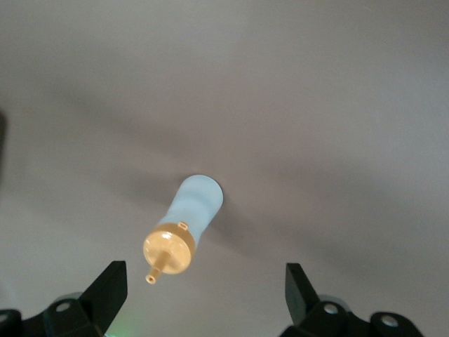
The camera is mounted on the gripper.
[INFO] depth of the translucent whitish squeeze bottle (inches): 10.8
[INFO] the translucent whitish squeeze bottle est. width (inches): 1.9
